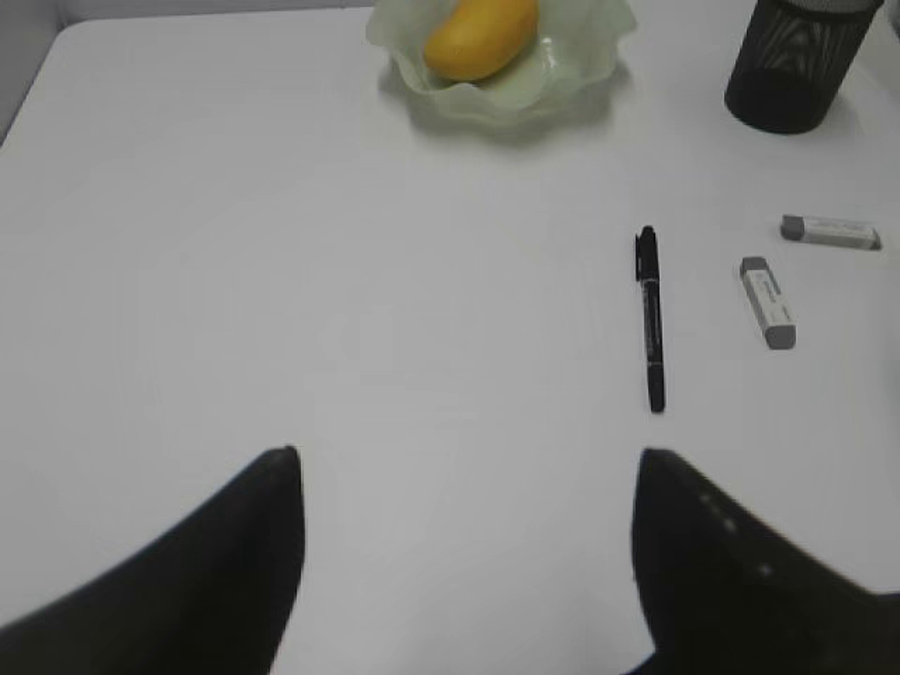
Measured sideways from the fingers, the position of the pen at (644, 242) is 12 centimeters right.
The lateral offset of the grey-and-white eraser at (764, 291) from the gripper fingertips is 19 centimeters right.
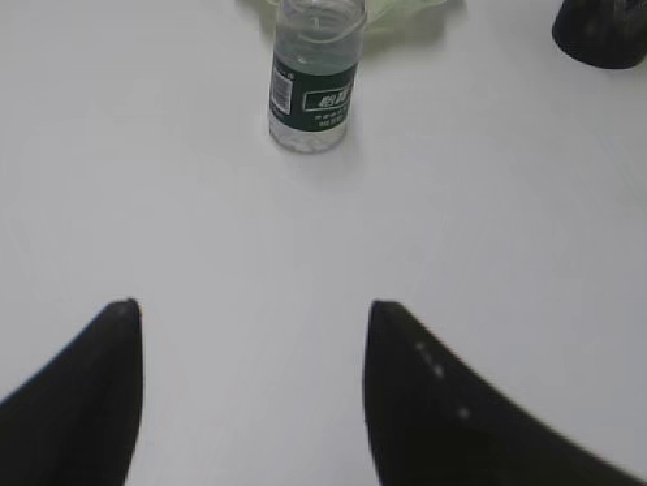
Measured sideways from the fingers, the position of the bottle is 5 centimeters right.
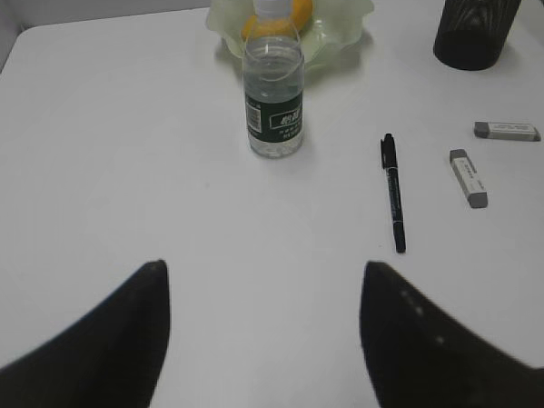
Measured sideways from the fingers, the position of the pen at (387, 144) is 13 centimeters right.
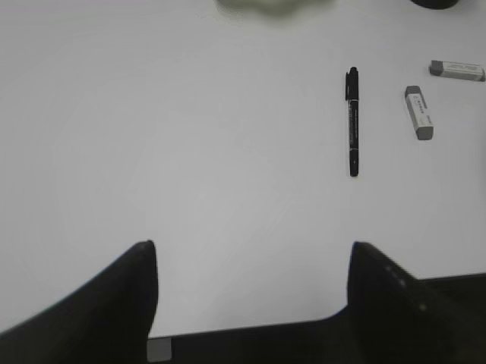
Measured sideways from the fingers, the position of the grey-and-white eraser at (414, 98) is 18 centimeters right.
